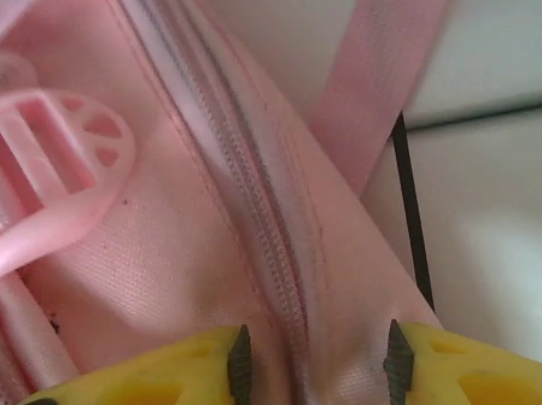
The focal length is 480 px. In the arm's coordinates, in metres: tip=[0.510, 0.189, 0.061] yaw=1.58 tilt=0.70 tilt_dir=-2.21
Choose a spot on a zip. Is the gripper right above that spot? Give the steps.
Zip: at (248, 230)
Spot straight below the gripper: (341, 336)
Error right in the image: about -0.018 m
Error up in the image: about 0.022 m
Image right, in the arm's axes = (cos(yaw), sin(yaw)) = (cos(1.58), sin(1.58)) = (-0.009, 1.000)
Image up, in the arm's axes = (-sin(yaw), cos(yaw)) = (-1.000, -0.009)
Move = error right * image right + error up * image up = -0.018 * (-0.009, 1.000) + 0.022 * (-1.000, -0.009) = (-0.022, -0.018) m
New position = tip + move = (0.510, 0.189) + (-0.022, -0.018) = (0.488, 0.171) m
Length of the move = sqrt((-0.022)^2 + (-0.018)^2) = 0.028 m
Lined up (within 0.02 m)? 0.028 >= 0.02, so no
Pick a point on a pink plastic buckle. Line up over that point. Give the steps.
Pink plastic buckle: at (21, 182)
Spot straight below the gripper: (341, 336)
Error right in the image: about -0.049 m
Error up in the image: about 0.034 m
Image right, in the arm's axes = (cos(yaw), sin(yaw)) = (cos(1.58), sin(1.58)) = (-0.009, 1.000)
Image up, in the arm's axes = (-sin(yaw), cos(yaw)) = (-1.000, -0.009)
Move = error right * image right + error up * image up = -0.049 * (-0.009, 1.000) + 0.034 * (-1.000, -0.009) = (-0.034, -0.049) m
New position = tip + move = (0.510, 0.189) + (-0.034, -0.049) = (0.476, 0.140) m
Length of the move = sqrt((-0.034)^2 + (-0.049)^2) = 0.060 m
Lined up to begin with (within 0.02 m)? 0.060 >= 0.02, so no
